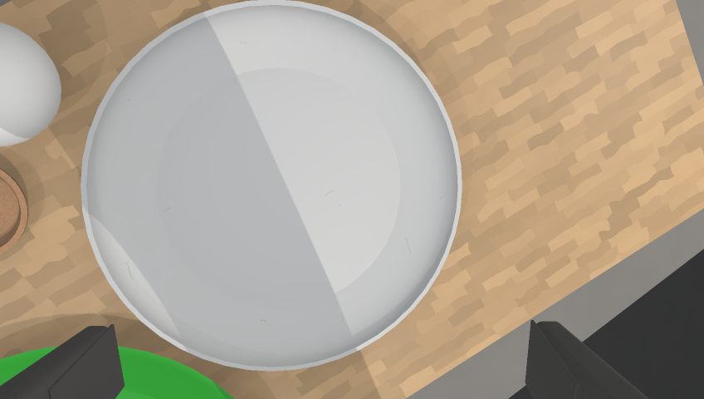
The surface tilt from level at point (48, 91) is 78°.
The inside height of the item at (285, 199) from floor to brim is 2.2 cm.
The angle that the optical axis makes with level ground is 75°.
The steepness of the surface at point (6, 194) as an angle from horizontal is 0°.
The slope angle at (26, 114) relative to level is 63°.
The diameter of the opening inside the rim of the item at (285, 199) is 23.2 cm.
